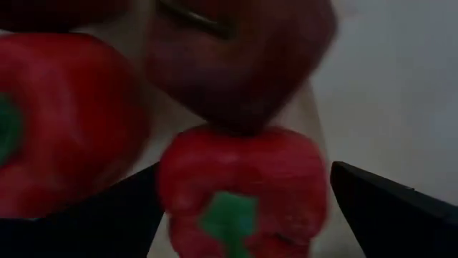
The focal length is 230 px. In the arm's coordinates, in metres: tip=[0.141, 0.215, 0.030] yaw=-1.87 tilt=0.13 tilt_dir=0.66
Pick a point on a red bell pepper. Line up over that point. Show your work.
Red bell pepper: at (237, 178)
Where the gripper would land: (253, 170)
Gap right in the picture ≈ -0.005 m
Gap up in the picture ≈ 0.012 m (measured in the arm's xy plane; from this camera angle, the point appears below the landing spot)
Picture right, in the arm's axes = (cos(yaw), sin(yaw)) = (cos(-1.87), sin(-1.87)) = (-0.295, -0.956)
Picture up, in the arm's axes = (-sin(yaw), cos(yaw)) = (0.956, -0.295)
Move = gap right * picture right + gap up * picture up = -0.005 * (-0.295, -0.956) + 0.012 * (0.956, -0.295) = (0.013, 0.001) m
Goal = tip + move = (0.141, 0.215) + (0.013, 0.001) = (0.154, 0.216) m
Length of the move = sqrt(0.013^2 + 0.001^2) = 0.013 m
Lined up before moving (within 0.02 m)? 0.013 < 0.02, so yes
